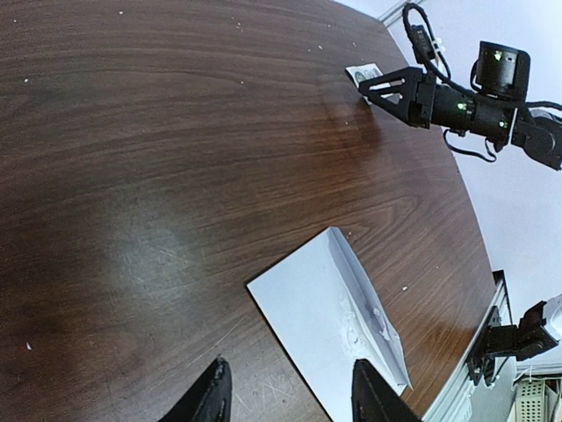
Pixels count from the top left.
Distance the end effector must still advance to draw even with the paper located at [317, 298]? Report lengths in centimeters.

Approx. 14 centimeters.

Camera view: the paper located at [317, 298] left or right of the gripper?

Right!

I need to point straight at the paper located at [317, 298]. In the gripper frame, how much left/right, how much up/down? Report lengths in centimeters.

Right: 2 centimeters, down: 8 centimeters.

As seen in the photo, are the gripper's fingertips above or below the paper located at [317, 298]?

Below.

